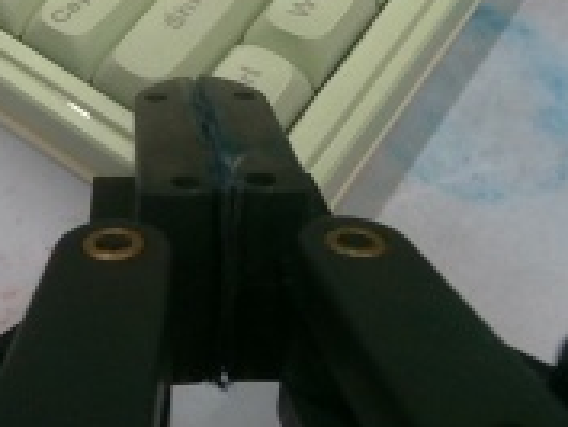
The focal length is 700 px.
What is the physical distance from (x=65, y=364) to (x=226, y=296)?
31mm

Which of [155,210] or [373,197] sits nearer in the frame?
[155,210]

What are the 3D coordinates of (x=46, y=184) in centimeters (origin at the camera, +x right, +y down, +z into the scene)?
(-5.2, -0.6, 14.8)

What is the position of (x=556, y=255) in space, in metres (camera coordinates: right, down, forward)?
(0.051, 0.008, 0.145)

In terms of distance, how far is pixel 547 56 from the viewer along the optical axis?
16.3 centimetres

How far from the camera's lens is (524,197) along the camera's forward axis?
0.150 metres

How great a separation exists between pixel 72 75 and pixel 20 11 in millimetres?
18

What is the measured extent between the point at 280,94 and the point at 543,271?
0.202 feet

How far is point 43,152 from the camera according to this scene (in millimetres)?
150

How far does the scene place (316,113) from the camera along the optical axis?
131 millimetres

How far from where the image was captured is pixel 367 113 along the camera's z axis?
0.440 feet

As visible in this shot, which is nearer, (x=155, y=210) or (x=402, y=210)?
(x=155, y=210)

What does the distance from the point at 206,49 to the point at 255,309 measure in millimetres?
60

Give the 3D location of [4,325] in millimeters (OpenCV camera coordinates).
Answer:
(-56, 23, 135)

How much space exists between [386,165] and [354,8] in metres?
0.035

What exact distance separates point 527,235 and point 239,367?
0.256 ft

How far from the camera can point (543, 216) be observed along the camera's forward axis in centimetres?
14.8

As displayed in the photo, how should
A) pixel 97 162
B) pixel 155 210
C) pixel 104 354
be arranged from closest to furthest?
pixel 104 354 < pixel 155 210 < pixel 97 162

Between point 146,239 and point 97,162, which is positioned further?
point 97,162

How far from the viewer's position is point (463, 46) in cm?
16.4

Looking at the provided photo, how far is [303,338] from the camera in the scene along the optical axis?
8.5cm

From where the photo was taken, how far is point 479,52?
0.163m

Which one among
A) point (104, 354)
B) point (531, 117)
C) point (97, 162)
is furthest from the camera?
point (531, 117)
